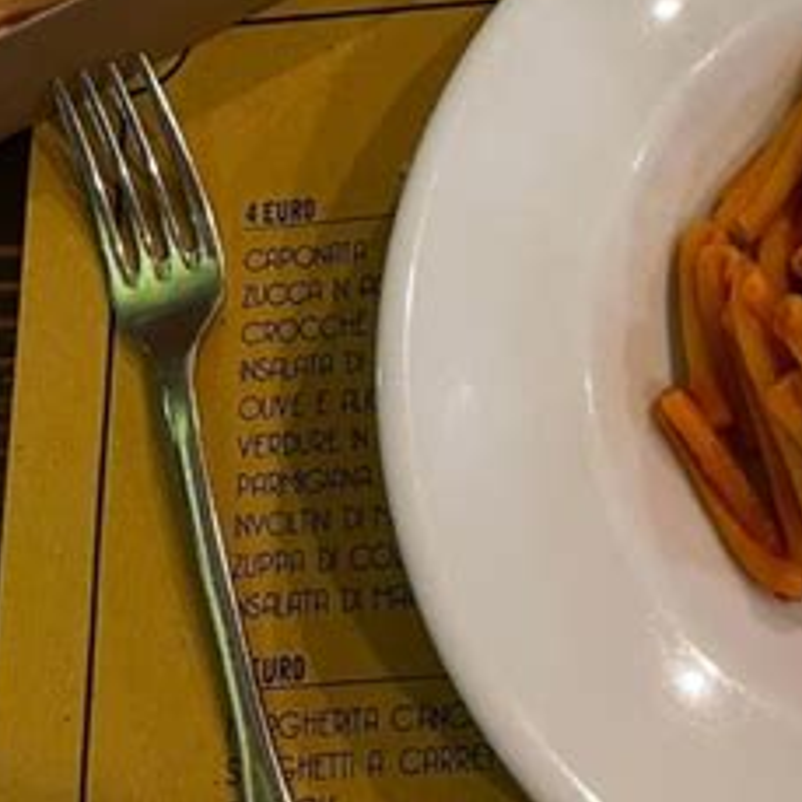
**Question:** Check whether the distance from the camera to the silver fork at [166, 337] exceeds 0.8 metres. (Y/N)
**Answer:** N.

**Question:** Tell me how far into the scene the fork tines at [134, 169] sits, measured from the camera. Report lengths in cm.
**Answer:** ~55.8 centimetres.

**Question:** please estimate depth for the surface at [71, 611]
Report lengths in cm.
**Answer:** ~53.9 centimetres.

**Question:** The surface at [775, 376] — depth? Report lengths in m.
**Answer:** ~0.514 metres.

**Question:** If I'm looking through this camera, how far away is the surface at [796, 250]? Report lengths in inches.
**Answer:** ~20.8 inches.

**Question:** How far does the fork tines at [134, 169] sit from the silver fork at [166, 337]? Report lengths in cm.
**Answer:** ~3.5 centimetres.

